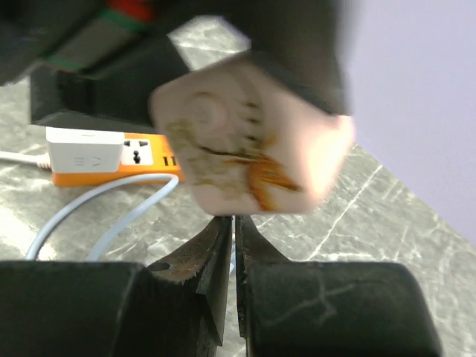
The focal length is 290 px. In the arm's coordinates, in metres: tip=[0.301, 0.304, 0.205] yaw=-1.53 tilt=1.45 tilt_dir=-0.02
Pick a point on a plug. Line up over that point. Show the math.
Plug: at (78, 152)
Where the gripper would land: (233, 213)
Offset right in the image ≈ -0.098 m
Offset up in the image ≈ 0.088 m
Image right, in the arm's axes = (cos(yaw), sin(yaw)) = (cos(-1.53), sin(-1.53)) = (0.041, -0.999)
Image up, in the arm's axes = (-sin(yaw), cos(yaw)) = (0.999, 0.041)
Move = offset right × image right + offset up × image up = -0.098 × (0.041, -0.999) + 0.088 × (0.999, 0.041) = (0.084, 0.102) m
Target = tip + move = (0.301, 0.304) + (0.084, 0.102) = (0.385, 0.406) m
Distance to move = √(0.084² + 0.102²) = 0.132 m
Lined up already (within 0.02 m)? 0.132 ≥ 0.02, so no
